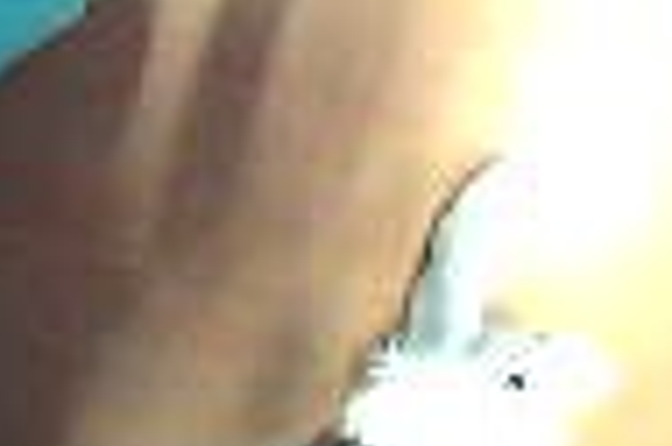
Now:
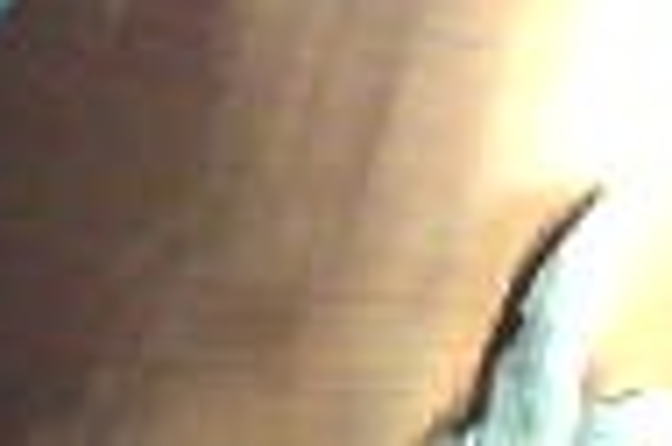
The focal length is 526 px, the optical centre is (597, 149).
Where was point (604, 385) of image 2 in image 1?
[516, 326]
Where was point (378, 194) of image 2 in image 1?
[320, 140]
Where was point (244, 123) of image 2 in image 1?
[221, 80]
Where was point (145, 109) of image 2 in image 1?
[149, 67]
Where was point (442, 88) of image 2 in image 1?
[370, 60]
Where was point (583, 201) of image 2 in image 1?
[490, 158]
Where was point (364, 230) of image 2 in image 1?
[309, 168]
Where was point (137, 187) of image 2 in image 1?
[140, 125]
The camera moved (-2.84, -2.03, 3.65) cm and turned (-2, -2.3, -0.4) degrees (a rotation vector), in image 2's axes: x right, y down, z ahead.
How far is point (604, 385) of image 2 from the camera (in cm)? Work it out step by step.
In image 1: (516, 326)
Lens distortion: too large to triangulate
Depth by eye ≈ 19.2 cm
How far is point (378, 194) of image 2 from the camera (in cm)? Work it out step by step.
In image 1: (320, 140)
Lens distortion: too large to triangulate
Depth by eye ≈ 12.5 cm
